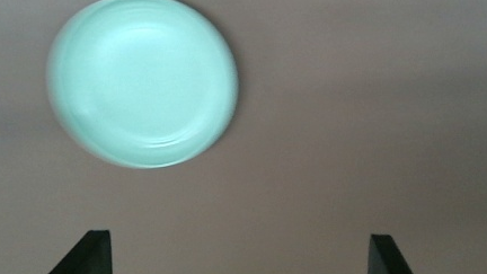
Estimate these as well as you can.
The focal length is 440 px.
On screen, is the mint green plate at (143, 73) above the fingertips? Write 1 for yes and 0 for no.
1.

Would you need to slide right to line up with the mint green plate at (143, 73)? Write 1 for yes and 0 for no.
0

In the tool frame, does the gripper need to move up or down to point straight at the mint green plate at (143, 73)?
You'd move up.

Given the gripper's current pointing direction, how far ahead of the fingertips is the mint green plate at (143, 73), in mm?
352 mm along the approach axis.

